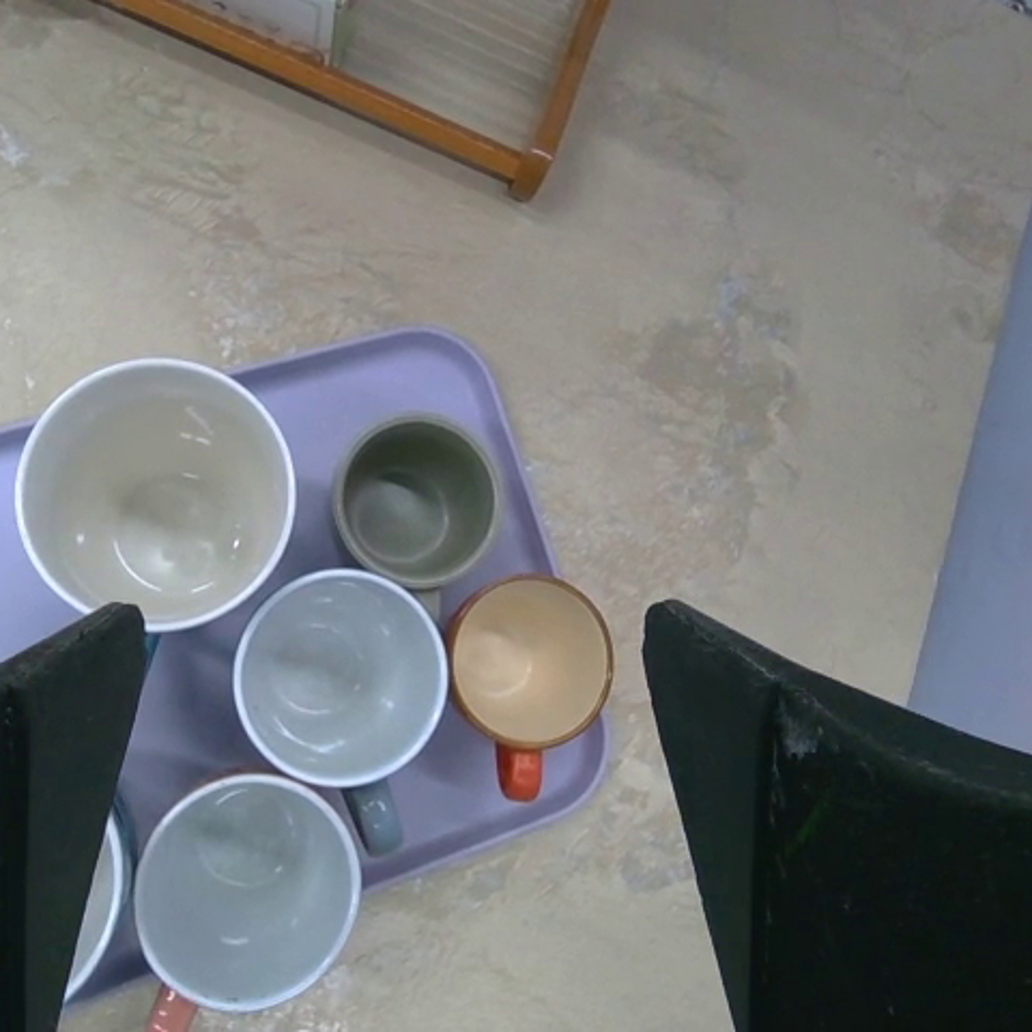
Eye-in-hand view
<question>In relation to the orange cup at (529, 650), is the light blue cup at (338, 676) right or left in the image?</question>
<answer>left</answer>
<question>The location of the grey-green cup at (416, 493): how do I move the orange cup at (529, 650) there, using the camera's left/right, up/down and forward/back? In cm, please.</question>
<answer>left by 4.8 cm; up by 6.7 cm; forward by 0.8 cm</answer>
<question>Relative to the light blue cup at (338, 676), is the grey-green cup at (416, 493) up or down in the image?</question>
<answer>up</answer>
